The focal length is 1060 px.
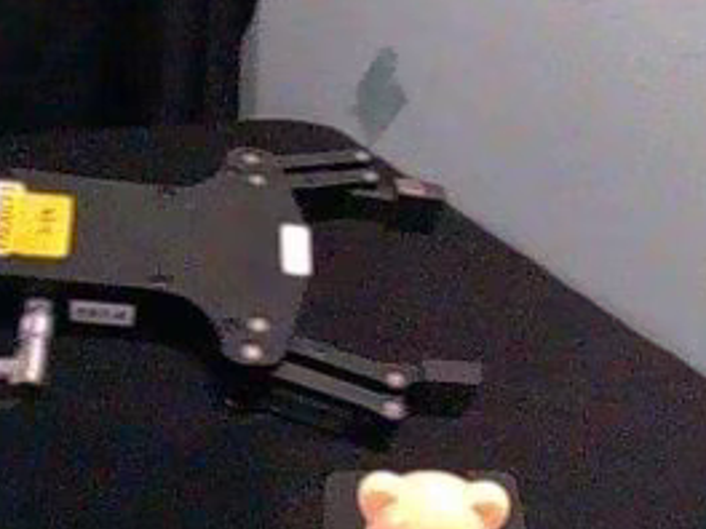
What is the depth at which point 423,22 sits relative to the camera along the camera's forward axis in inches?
28.90

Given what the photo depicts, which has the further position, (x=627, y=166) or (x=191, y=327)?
(x=627, y=166)

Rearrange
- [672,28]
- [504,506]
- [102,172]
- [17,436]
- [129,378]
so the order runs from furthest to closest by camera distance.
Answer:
[102,172], [672,28], [129,378], [17,436], [504,506]

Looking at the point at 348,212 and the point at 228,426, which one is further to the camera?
the point at 228,426

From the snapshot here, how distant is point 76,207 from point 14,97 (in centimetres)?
64.4

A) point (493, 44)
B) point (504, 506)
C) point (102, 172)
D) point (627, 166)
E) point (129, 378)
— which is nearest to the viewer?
point (504, 506)

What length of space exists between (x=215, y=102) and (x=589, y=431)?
575 millimetres

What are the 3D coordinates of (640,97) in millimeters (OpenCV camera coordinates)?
(158, -92, 569)

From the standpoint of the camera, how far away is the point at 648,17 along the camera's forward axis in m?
0.554

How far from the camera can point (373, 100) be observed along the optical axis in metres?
0.806

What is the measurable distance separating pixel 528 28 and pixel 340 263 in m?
0.185

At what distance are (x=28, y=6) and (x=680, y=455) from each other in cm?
66.1

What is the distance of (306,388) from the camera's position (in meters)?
0.298

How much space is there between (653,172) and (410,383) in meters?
0.313

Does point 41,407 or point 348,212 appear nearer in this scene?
point 348,212

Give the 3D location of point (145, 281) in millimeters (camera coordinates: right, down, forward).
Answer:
(-59, 4, 304)

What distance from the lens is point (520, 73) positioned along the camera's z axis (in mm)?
653

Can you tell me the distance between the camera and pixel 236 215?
1.082ft

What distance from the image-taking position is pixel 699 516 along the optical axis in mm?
445

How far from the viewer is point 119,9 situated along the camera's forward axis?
3.041ft

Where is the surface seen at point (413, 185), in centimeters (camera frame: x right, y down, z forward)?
(2.1, -2.8, 36.5)

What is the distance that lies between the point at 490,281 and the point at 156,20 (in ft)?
1.480

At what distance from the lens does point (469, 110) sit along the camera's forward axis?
0.703m
